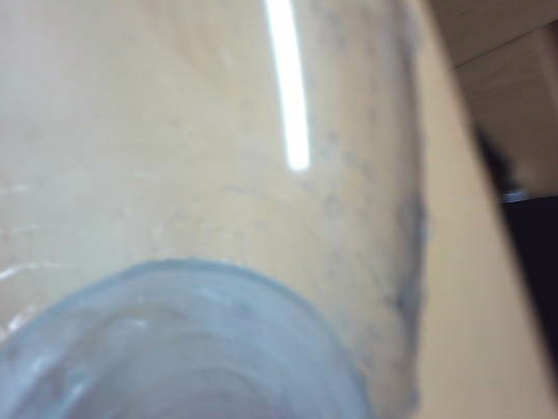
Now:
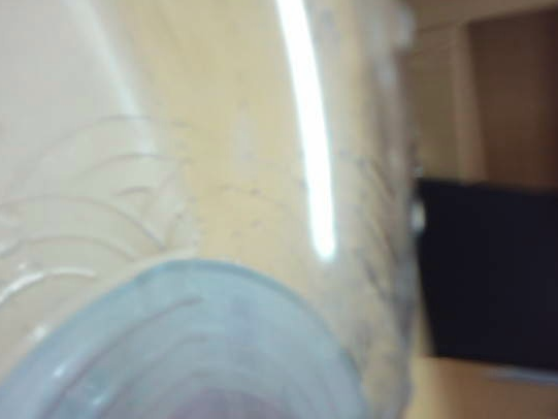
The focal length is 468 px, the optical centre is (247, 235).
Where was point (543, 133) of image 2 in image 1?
out of view
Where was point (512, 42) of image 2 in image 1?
out of view
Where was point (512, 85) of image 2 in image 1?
out of view
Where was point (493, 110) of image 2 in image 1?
out of view
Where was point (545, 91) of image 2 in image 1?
out of view
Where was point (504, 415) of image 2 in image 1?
out of view
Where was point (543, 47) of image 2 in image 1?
out of view
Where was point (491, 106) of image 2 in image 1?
out of view
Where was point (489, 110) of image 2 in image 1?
out of view
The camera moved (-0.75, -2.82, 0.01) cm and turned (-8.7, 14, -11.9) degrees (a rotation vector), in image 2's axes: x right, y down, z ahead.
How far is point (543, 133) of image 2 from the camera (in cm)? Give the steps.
In image 1: out of view, so can't triangulate
Depth: about 133.4 cm
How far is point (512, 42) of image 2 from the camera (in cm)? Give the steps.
In image 1: out of view, so can't triangulate
Depth: about 129.2 cm
